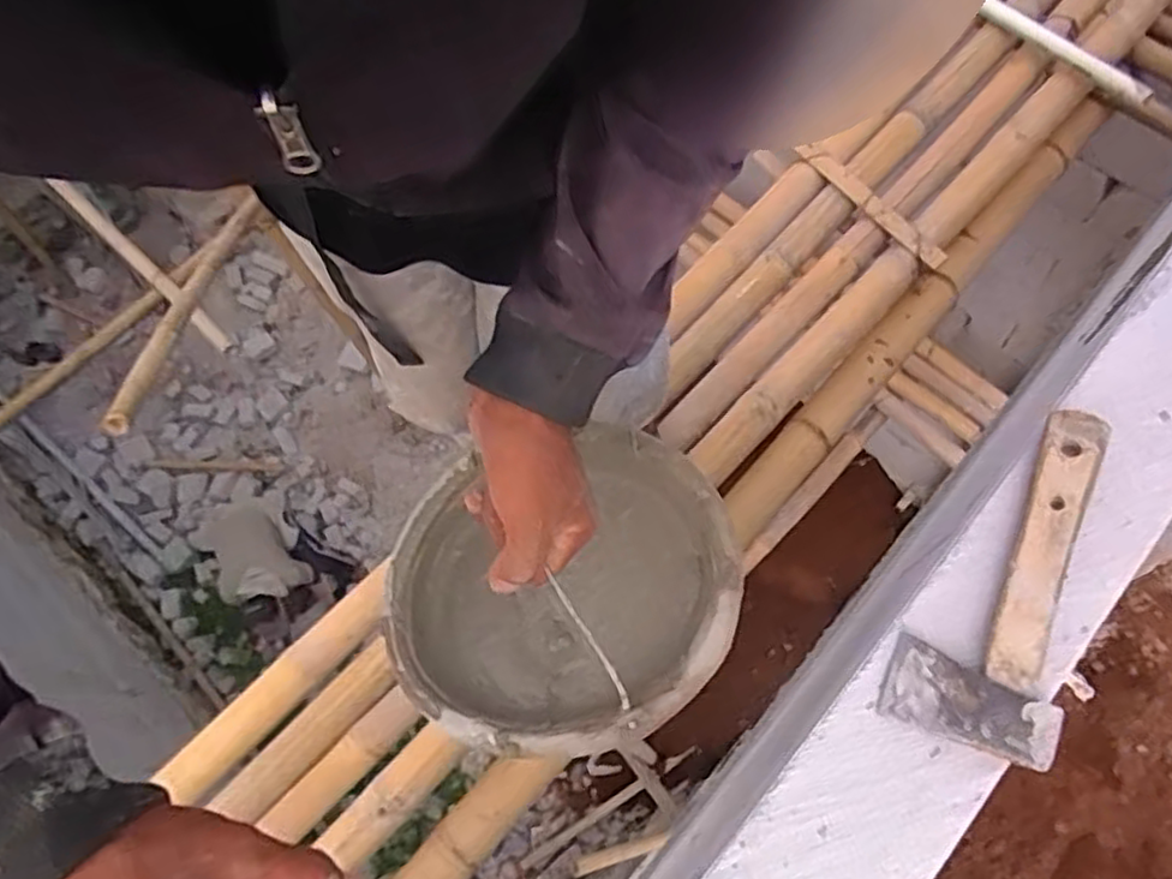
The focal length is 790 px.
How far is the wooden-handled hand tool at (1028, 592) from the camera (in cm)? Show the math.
Opposite edges: (1062, 410), (967, 746)
Actual span across the line of sight ≈ 22.5 cm
Span in the image = √((1062 − 967)² + (746 − 410)²) = 349 px
Distance from the camera = focal length × actual span / span in the image = 790 × 22.5 / 349 = 50.9 cm
